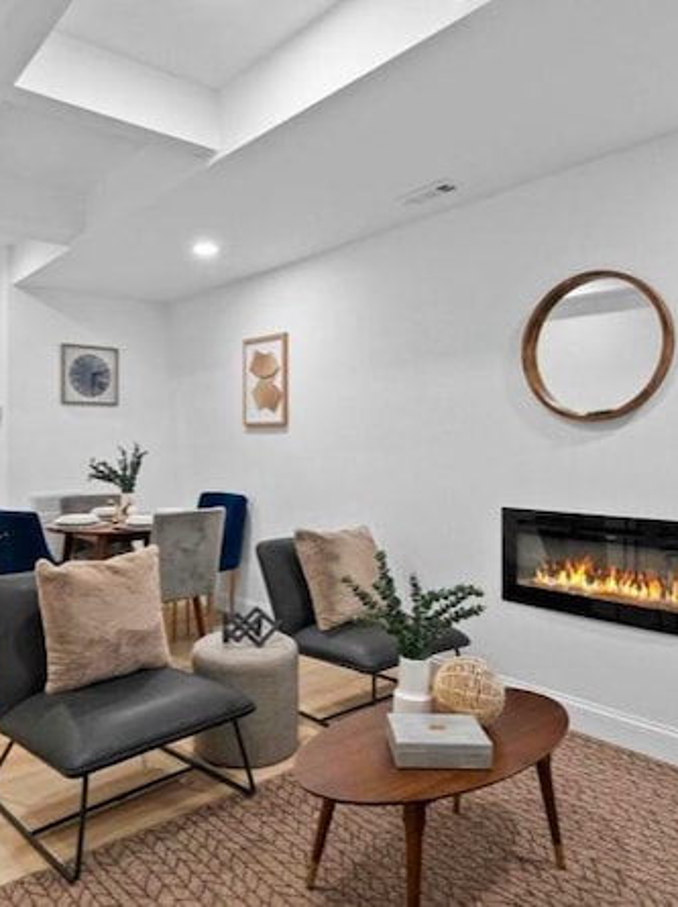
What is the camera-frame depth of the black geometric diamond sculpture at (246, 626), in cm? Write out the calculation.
Edge pixels: (221, 626), (278, 626)
True size parallel to the image plane: about 23.2 cm
Apparent size = 278 - 221 = 57 px
Focal length: about 690 px
Depth = focal length * true size / apparent size = 690 * 23.2 / 57 = 280.8 cm
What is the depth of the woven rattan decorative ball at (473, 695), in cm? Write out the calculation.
Edge pixels: (431, 690), (505, 690)
True size parallel to the image plane: about 21.8 cm
Apparent size = 505 - 431 = 74 px
Depth = focal length * true size / apparent size = 690 * 21.8 / 74 = 203.3 cm
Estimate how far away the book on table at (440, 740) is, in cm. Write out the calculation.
Edge pixels: (388, 740), (491, 740)
True size parallel to the image plane: about 27.0 cm
Apparent size = 491 - 388 = 103 px
Depth = focal length * true size / apparent size = 690 * 27.0 / 103 = 180.9 cm
